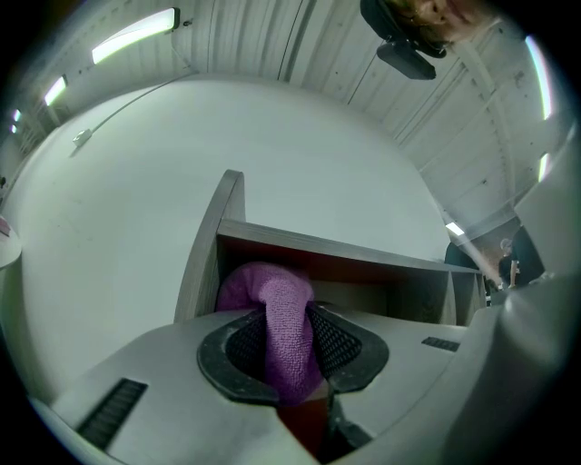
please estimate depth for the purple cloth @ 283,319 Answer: 8.4 centimeters.
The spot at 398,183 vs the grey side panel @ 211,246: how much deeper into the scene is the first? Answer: 40.5 centimeters.
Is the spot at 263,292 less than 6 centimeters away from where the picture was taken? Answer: No.
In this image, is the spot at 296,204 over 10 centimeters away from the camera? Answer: Yes.
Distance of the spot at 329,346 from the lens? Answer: 7.7 centimeters.
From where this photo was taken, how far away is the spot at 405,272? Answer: 13.5 centimeters.
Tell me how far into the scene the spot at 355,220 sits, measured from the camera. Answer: 30.3 centimeters.
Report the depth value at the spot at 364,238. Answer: 28.9 centimeters.
